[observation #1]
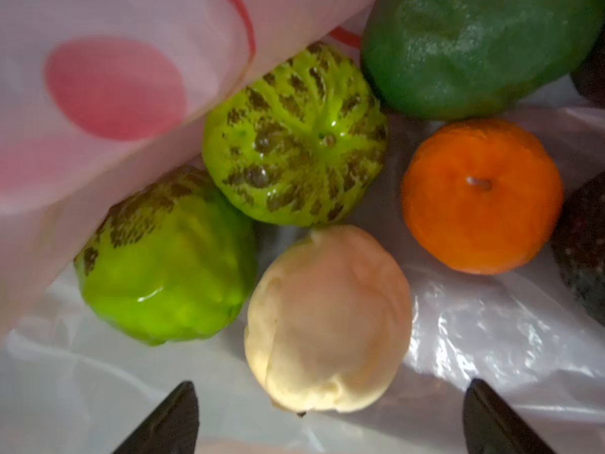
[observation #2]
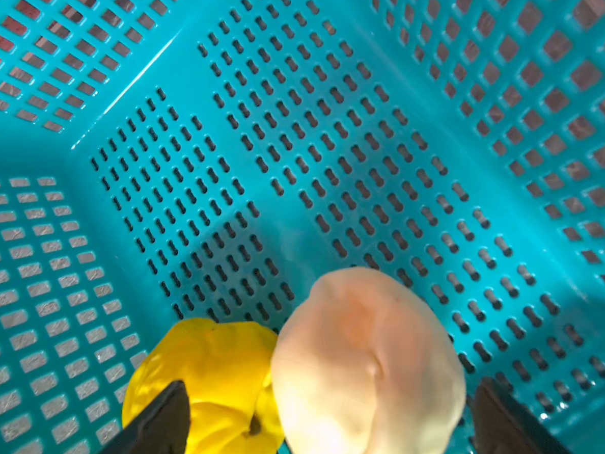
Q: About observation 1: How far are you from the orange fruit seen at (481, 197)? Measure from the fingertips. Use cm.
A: 8.4
